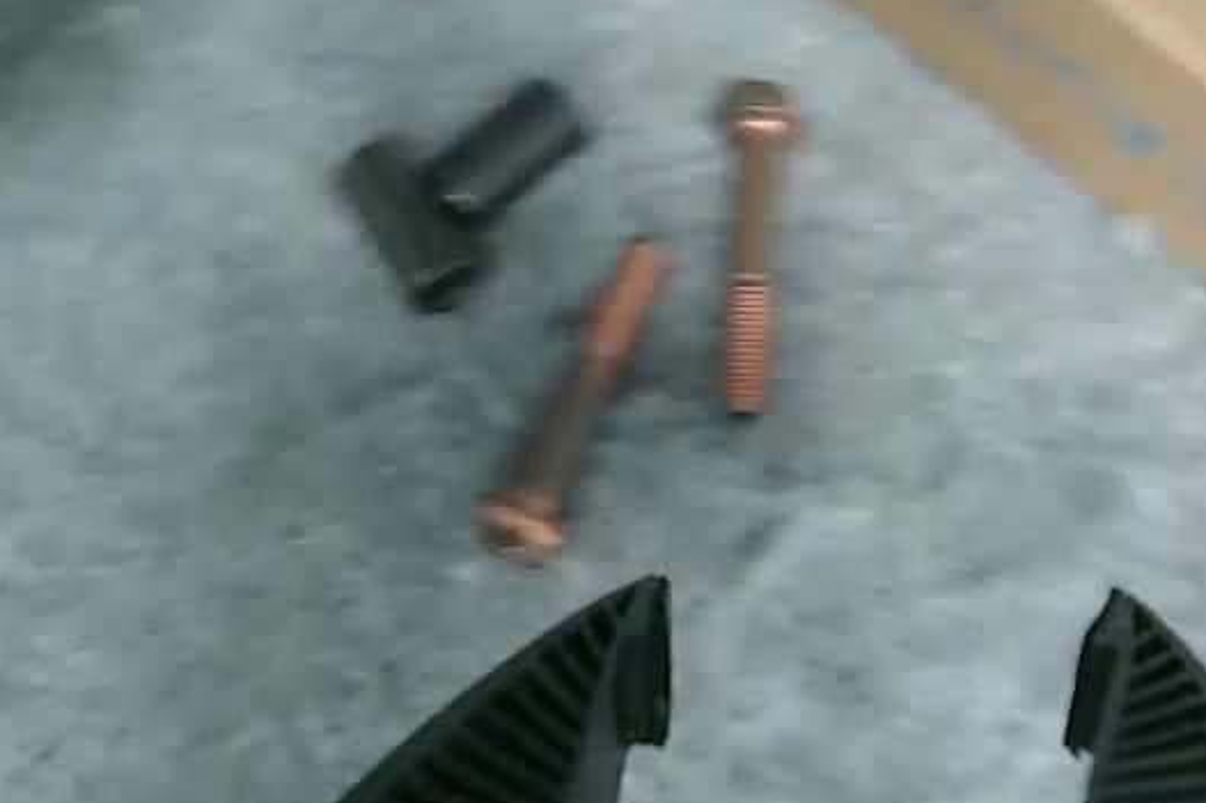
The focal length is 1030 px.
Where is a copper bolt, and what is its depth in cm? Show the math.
Pixel: (760, 115)
Endpoints: (759, 412), (762, 81)
Apparent span = √((762 − 759)² + (412 − 81)²) = 331 px
Real span ≈ 7.4 cm
Depth = focal length × real span ÷ apparent span = 1030 × 7.4 ÷ 331 = 23.0 cm
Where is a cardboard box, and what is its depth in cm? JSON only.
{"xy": [1136, 12], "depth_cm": 19.5}
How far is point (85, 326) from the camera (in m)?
0.21
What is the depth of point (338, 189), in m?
0.23
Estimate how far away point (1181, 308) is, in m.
0.23
